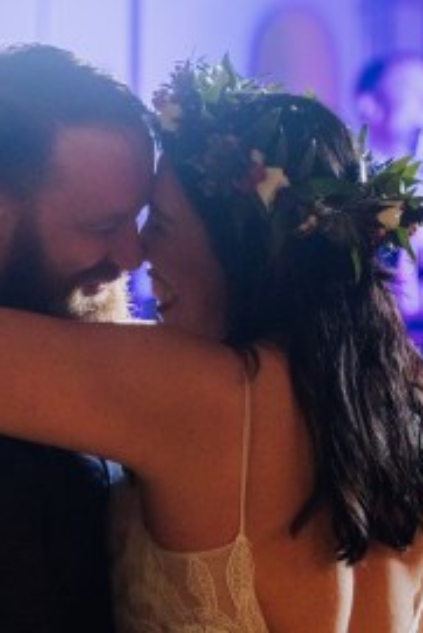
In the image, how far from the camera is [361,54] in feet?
19.3

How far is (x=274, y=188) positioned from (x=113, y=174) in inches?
6.3

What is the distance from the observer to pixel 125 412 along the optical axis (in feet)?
5.03

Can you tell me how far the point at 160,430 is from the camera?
60.6 inches

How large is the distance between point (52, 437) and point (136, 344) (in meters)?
0.12

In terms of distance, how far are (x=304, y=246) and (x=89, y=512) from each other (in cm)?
34

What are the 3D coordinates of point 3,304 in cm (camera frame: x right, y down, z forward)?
(-20, -1, 167)

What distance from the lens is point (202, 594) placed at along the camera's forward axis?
1586 mm

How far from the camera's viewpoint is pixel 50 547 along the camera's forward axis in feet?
5.23

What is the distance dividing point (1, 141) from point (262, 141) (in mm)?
269

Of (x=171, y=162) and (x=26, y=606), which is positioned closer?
(x=26, y=606)

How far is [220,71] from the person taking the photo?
1.84 meters

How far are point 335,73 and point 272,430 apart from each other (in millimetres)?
4409

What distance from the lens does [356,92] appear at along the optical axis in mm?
5425

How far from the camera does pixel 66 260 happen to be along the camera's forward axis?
1.68 metres

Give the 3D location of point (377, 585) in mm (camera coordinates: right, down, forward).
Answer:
(169, 273, 1708)

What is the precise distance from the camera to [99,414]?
1.53 meters

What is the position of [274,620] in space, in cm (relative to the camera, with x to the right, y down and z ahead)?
(6, 29, 162)

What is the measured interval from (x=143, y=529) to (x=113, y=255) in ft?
0.92
